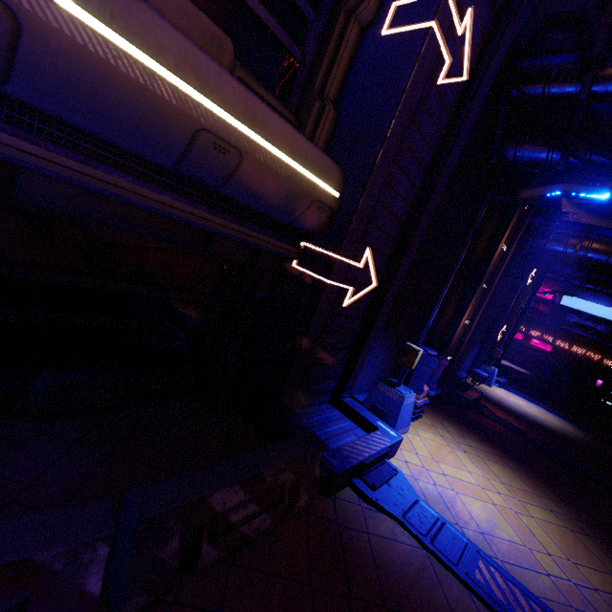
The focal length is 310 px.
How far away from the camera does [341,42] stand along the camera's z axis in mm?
4773

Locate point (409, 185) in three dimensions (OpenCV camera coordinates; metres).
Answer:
(1.98, -2.31, 5.84)

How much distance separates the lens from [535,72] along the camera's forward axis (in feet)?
21.5

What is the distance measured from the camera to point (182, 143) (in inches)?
122

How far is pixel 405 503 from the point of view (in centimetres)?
495

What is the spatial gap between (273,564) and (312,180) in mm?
4742

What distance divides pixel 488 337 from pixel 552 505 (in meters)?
12.9

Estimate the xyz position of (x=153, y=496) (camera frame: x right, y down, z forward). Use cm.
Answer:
(-128, 160, 256)

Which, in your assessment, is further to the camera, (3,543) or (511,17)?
(511,17)

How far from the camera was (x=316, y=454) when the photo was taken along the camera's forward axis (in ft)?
13.5

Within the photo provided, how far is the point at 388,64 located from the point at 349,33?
843 mm

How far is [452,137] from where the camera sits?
600 centimetres

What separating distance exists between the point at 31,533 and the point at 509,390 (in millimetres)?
21325

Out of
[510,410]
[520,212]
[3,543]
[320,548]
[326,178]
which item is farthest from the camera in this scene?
[510,410]

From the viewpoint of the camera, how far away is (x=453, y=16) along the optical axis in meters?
4.46

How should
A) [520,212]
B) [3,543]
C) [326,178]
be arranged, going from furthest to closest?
[520,212] > [326,178] > [3,543]

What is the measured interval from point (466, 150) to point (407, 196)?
2750 mm

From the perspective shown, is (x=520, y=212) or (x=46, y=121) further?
(x=520, y=212)

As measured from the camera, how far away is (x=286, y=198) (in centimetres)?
424

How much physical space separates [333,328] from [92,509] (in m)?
4.35

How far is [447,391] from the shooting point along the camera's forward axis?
10633 millimetres

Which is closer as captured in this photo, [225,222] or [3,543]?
[3,543]

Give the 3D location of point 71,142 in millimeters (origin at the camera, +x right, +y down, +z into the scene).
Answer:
(-2159, -1500, 2814)
